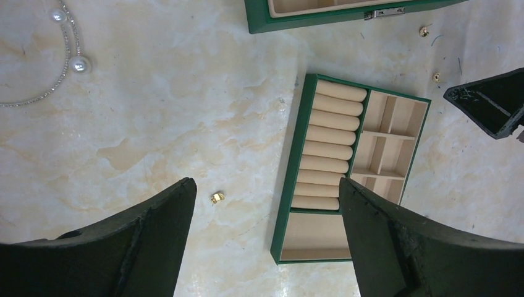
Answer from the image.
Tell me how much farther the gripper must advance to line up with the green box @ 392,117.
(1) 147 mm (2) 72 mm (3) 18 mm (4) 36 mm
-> (1) 147 mm
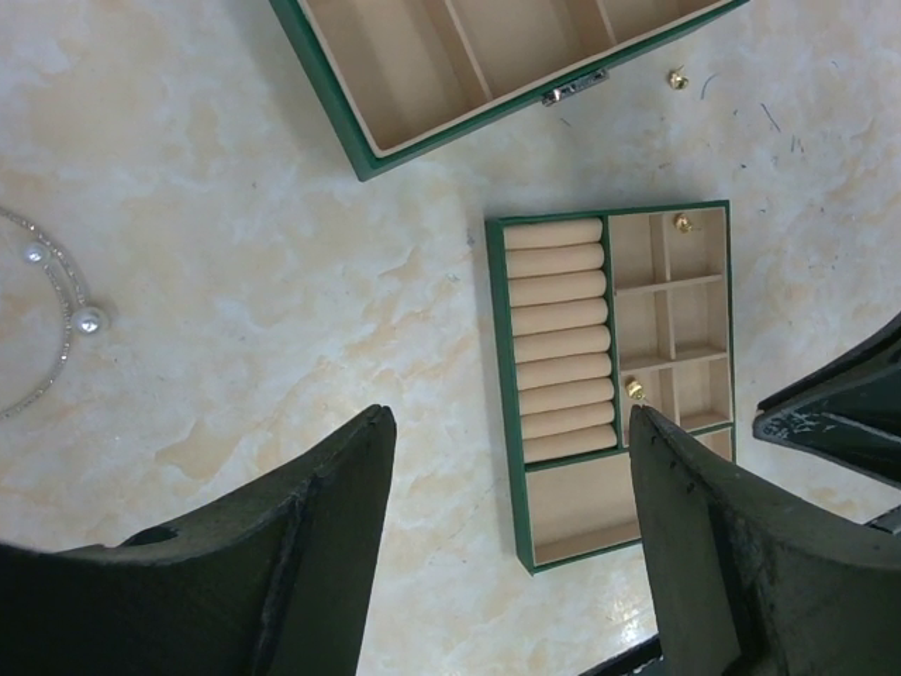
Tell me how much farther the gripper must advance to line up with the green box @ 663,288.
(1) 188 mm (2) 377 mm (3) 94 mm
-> (1) 188 mm
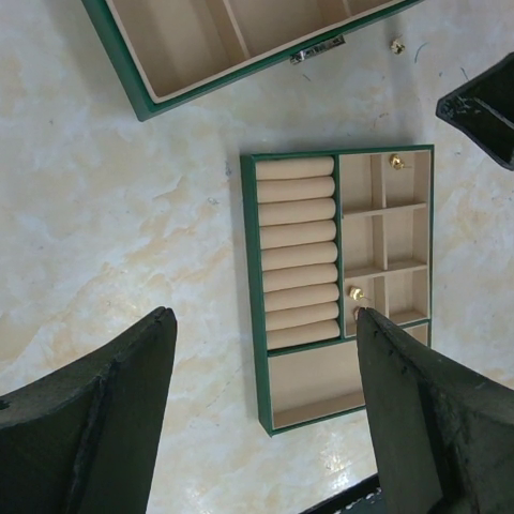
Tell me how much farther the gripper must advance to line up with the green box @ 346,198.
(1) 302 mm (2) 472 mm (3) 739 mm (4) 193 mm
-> (4) 193 mm
